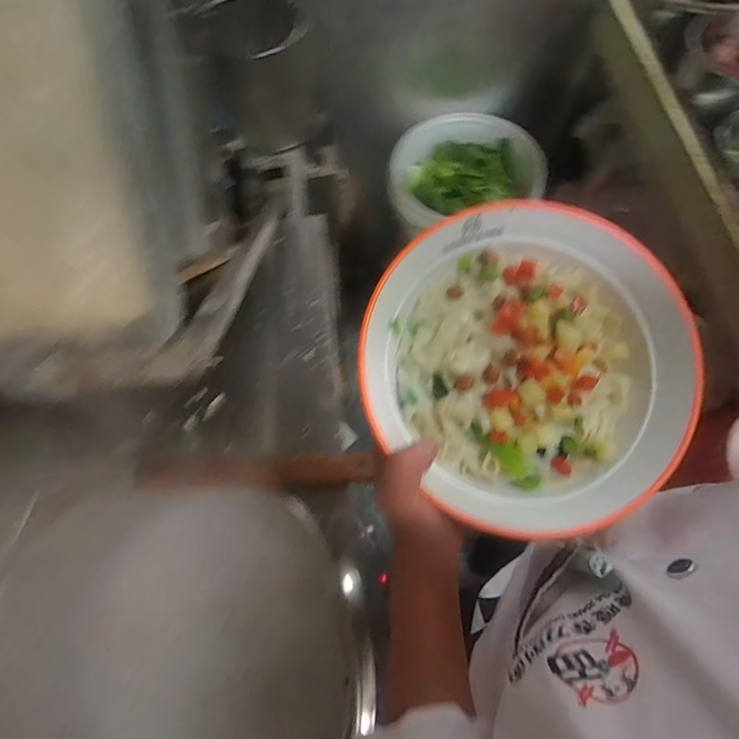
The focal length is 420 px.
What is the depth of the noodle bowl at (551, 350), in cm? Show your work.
Edge pixels: (357, 369), (703, 369)
True size ≈ 25.7 cm
Apparent size = 703 - 357 = 346 px
Depth = focal length * true size / apparent size = 420 * 25.7 / 346 = 31.2 cm
